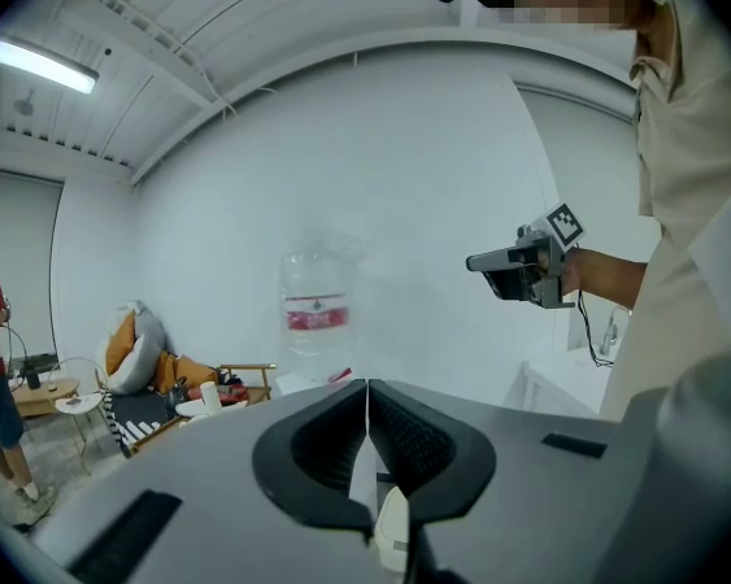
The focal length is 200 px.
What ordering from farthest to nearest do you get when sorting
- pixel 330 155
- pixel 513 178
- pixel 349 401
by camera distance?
pixel 330 155
pixel 513 178
pixel 349 401

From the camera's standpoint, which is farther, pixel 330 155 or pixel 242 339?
pixel 242 339

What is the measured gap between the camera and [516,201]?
2.409 ft

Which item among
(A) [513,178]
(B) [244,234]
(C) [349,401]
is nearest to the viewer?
(C) [349,401]

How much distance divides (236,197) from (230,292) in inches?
25.10

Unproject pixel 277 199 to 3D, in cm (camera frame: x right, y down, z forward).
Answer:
(-51.7, -53.9, 101.1)

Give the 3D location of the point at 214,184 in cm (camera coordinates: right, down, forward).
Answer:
(-115.1, -80.4, 114.3)

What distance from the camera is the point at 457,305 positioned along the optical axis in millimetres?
827

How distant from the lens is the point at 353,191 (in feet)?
2.983

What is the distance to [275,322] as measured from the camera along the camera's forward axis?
1041 mm

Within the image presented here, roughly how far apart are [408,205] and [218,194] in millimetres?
1345

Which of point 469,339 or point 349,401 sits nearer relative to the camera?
point 349,401

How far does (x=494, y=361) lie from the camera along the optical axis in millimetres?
797

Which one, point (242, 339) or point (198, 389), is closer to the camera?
point (198, 389)

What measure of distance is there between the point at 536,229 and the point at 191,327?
1.974 metres

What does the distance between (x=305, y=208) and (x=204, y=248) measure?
894mm

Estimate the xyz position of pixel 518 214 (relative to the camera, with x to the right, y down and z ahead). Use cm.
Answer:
(71.8, -35.3, 73.6)

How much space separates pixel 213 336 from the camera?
1180mm

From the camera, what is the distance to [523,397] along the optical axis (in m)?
0.747

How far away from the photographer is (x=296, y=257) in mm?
587

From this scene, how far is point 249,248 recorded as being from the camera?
106.5 centimetres

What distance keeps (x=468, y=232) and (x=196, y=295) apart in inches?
71.34

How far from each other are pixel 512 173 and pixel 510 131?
0.895 ft
